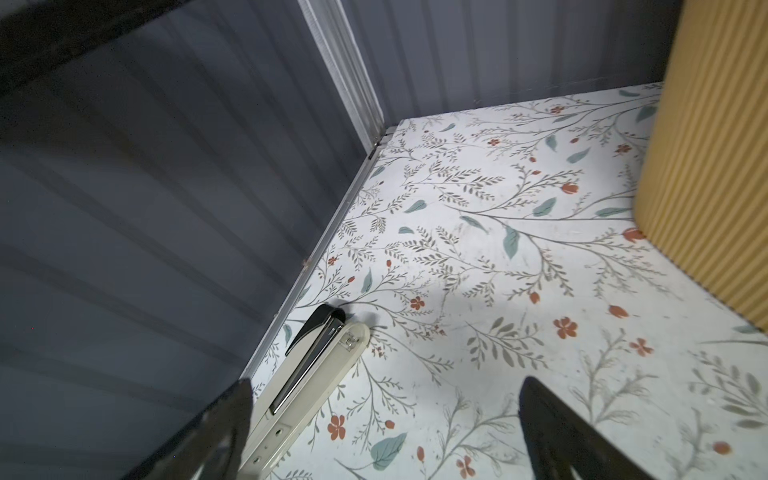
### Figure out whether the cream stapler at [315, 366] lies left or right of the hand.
left

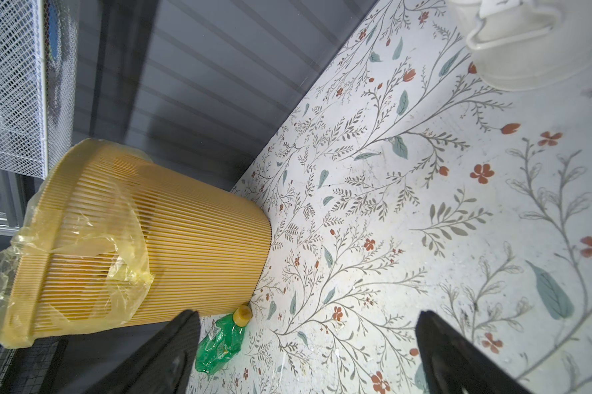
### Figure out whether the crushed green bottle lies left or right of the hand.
left

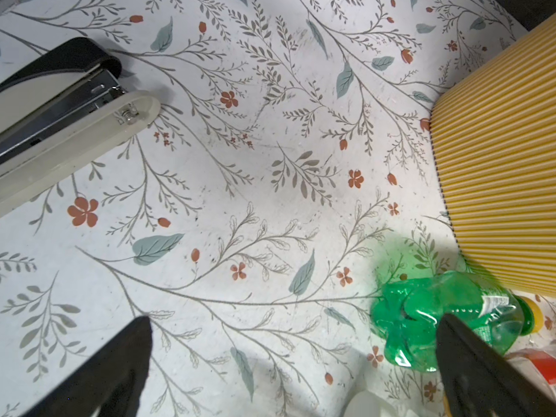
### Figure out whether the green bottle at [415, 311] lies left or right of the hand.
right

